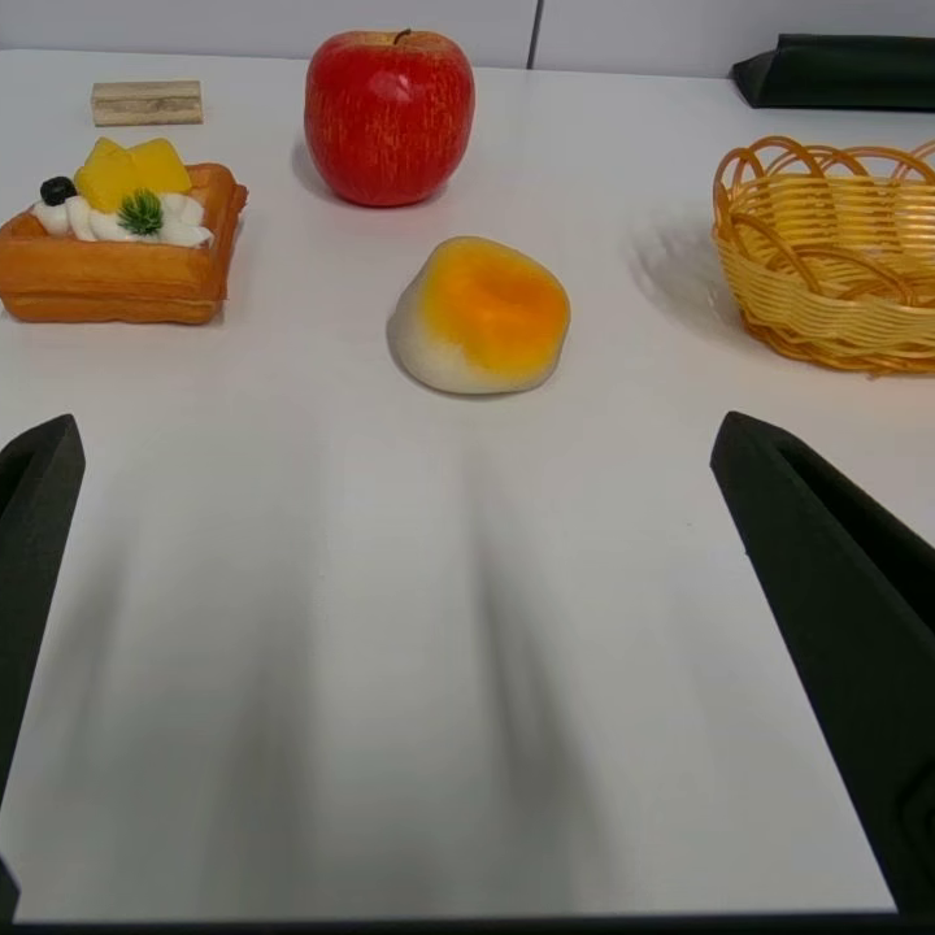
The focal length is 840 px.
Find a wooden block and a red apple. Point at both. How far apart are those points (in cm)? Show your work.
Wooden block: pixel (129, 101), depth ~ 46.4 cm
Red apple: pixel (388, 79), depth ~ 35.1 cm
Offset in the image plane ~ 14.5 cm
Depth offset = 46.4 - 35.1 = 11.3 cm
Distance = sqrt(offset in the image plane**2 + depth offset**2) = sqrt(14.5**2 + 11.3**2) = 18.4 cm
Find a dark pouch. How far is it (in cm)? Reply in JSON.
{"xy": [844, 73], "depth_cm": 51.9}
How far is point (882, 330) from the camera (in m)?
0.286
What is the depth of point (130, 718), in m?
0.194
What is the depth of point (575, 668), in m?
0.208
